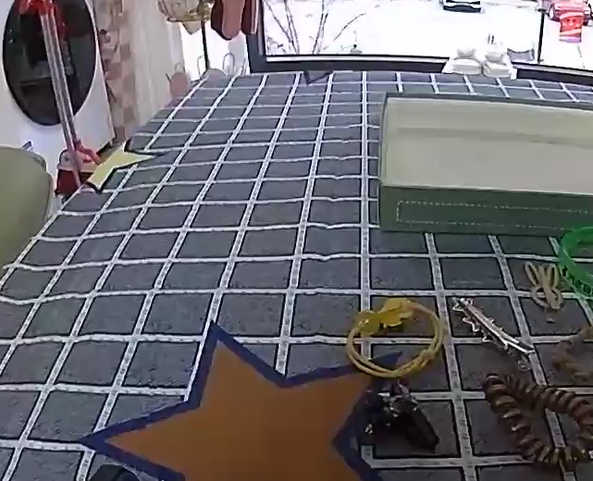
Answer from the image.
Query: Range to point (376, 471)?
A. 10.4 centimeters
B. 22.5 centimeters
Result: B.
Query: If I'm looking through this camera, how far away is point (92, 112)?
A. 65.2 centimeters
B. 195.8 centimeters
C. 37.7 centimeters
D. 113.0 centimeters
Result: B.
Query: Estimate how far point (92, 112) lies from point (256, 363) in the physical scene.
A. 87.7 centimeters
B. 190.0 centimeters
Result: B.
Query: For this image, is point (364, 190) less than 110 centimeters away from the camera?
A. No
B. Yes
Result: B.
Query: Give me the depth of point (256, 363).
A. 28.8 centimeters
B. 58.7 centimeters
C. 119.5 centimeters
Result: A.
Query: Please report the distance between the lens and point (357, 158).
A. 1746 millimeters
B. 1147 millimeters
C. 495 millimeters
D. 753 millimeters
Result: C.
